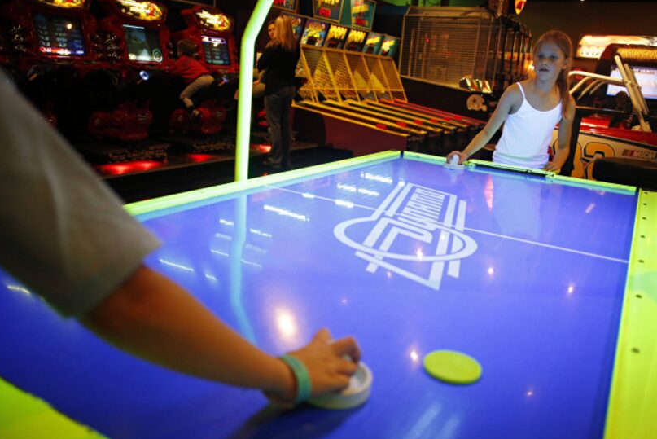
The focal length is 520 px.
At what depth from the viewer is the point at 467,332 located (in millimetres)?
1008

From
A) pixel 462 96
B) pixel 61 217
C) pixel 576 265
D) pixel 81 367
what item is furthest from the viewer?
pixel 462 96

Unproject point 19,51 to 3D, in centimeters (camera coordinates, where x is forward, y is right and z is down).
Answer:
(403, -239, -130)

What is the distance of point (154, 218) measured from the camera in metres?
1.53

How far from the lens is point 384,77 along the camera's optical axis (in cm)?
867

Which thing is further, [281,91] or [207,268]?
[281,91]

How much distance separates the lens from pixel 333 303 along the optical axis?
3.54ft

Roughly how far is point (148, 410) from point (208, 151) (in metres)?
5.09

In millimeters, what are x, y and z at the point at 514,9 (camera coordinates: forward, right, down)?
(9117, 3259, -3688)

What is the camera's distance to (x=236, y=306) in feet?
3.36

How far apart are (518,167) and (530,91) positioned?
0.39 metres

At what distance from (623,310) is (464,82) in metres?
6.90

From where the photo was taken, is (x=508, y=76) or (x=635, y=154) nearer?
(x=635, y=154)

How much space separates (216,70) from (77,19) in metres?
1.41

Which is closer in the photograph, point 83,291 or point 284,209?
point 83,291

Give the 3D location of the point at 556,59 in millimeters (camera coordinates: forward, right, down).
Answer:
(2546, 1118, -782)

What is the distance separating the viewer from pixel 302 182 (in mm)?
2215

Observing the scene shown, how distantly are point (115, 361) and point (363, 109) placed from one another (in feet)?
21.9

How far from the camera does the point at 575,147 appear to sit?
14.8 feet

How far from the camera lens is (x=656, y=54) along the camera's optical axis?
7.00 meters

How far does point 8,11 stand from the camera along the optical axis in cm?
398

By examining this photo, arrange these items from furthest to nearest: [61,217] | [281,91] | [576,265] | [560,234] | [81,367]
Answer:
1. [281,91]
2. [560,234]
3. [576,265]
4. [81,367]
5. [61,217]

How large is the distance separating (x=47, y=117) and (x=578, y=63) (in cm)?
1359
